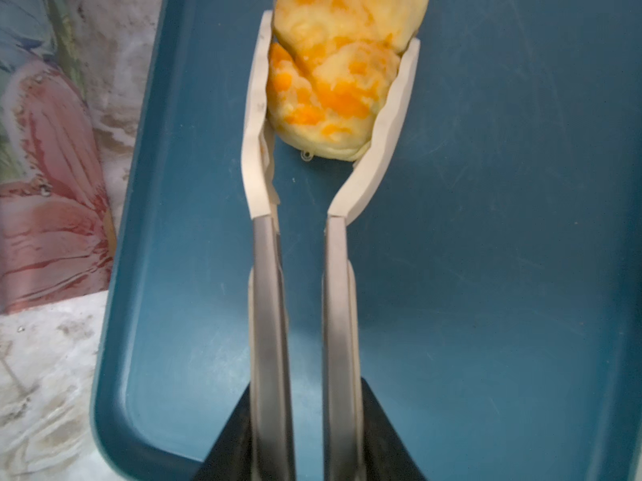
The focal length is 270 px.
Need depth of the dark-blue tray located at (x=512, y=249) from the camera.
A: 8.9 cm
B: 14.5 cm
B: 14.5 cm
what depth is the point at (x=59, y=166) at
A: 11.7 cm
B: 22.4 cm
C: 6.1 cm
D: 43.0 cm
A: 11.7 cm
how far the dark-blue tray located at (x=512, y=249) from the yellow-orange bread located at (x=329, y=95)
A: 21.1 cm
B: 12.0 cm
B: 12.0 cm
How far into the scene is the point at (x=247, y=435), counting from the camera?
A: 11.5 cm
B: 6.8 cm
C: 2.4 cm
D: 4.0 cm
B: 6.8 cm
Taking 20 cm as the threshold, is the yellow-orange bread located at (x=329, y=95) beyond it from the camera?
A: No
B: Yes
A: No
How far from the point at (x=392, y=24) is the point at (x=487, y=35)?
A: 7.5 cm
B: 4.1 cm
A: 7.5 cm
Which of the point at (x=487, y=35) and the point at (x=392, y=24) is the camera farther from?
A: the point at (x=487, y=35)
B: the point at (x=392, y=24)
A: the point at (x=487, y=35)
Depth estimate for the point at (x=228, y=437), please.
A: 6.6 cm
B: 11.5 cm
A: 6.6 cm
